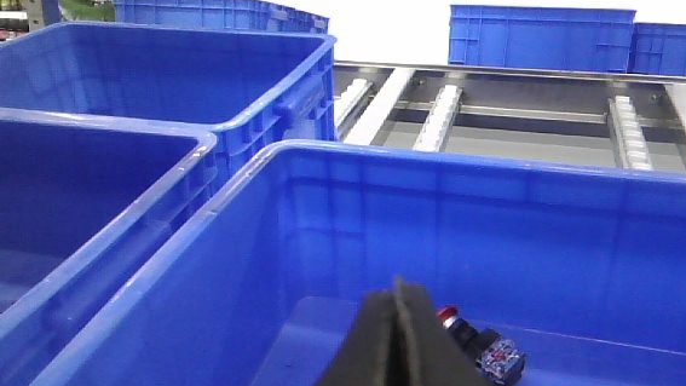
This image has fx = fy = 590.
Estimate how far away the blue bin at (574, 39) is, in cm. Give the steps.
Physical size ≈ 41.5 cm
Edges: (451, 34), (631, 41)
Size in the image = √((631 - 451)² + (41 - 34)²) = 180 px
Depth = focal length · physical size / size in the image = 590 · 41.5 / 180 = 136.0 cm
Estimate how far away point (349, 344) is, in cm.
9.1
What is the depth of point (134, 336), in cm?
32.5
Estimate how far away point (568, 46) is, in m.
1.414
